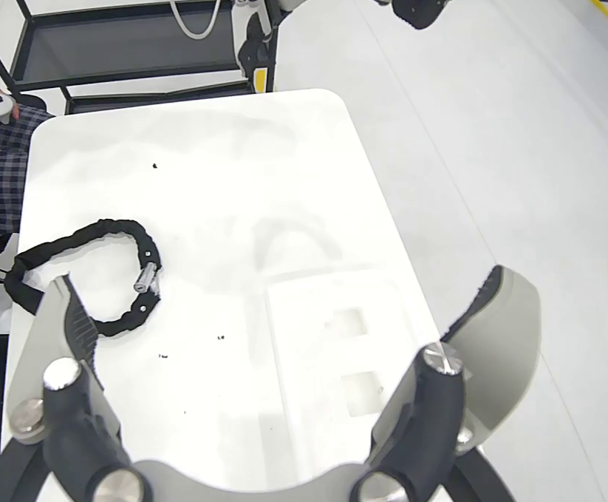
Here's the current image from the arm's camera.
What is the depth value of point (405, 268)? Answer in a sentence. In this image, the depth of point (405, 268) is roughly 53.2 cm.
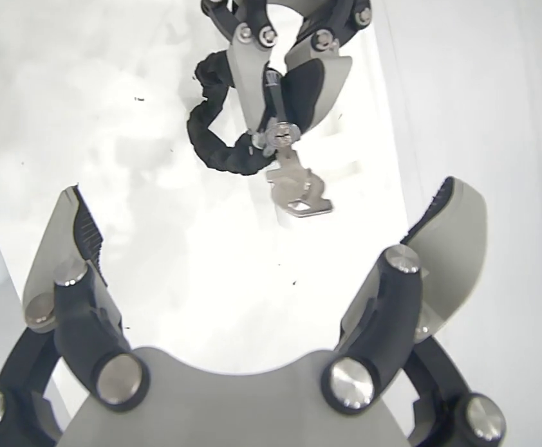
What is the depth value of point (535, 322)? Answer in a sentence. In this image, the depth of point (535, 322) is roughly 193.3 cm.
